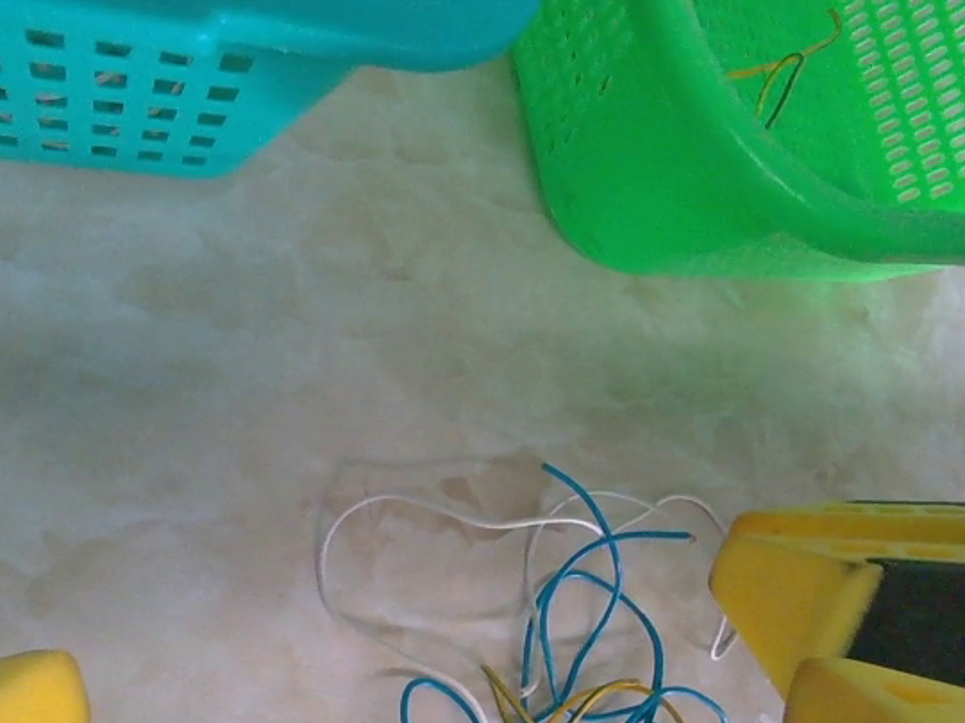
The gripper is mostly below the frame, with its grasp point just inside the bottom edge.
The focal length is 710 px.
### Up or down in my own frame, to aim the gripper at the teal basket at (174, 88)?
Up.

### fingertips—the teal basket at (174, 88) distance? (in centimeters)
About 12.6 centimetres.

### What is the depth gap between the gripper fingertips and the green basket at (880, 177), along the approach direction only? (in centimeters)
About 28.6 centimetres.

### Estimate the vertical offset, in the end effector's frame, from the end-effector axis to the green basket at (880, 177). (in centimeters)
Up by 3.6 centimetres.

